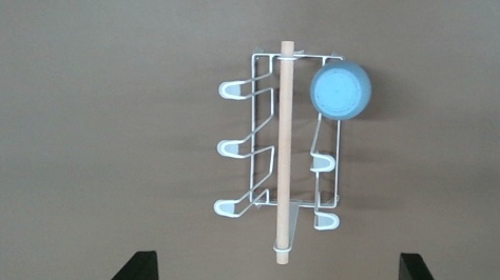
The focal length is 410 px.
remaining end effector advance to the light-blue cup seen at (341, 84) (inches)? About 11.2 inches, forward only.
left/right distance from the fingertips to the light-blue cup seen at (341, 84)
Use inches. Estimate: 2.0 inches to the right.
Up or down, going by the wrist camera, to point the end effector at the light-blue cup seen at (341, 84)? It's up.
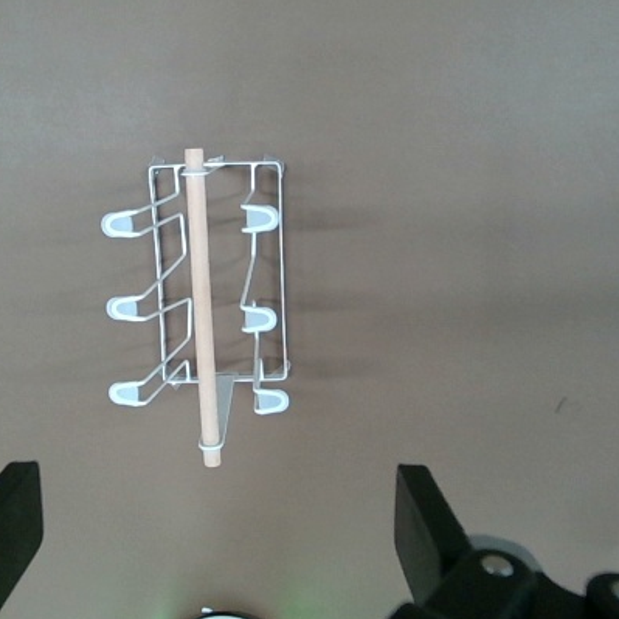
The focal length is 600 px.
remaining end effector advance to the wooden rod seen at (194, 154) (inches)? About 10.9 inches, forward only.
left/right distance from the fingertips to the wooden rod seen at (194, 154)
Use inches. Estimate: 1.3 inches to the left.
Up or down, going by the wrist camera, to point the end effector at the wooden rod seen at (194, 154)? It's up.
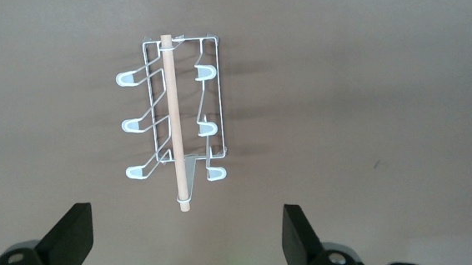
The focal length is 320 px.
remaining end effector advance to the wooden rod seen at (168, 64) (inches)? About 10.1 inches, forward only.
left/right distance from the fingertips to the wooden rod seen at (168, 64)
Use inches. Estimate: 1.6 inches to the left.
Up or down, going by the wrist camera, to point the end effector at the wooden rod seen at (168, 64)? It's up.
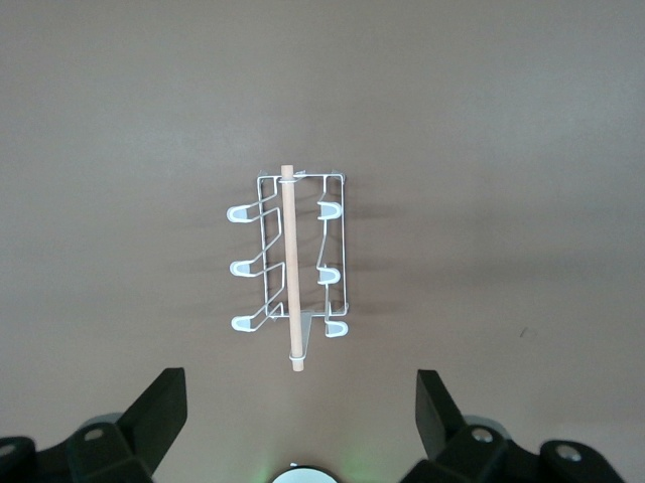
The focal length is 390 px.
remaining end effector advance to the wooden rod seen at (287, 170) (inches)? About 11.0 inches, forward only.
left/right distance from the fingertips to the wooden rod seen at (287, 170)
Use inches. Estimate: 1.3 inches to the left.
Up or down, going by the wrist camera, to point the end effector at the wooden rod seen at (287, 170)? It's up.
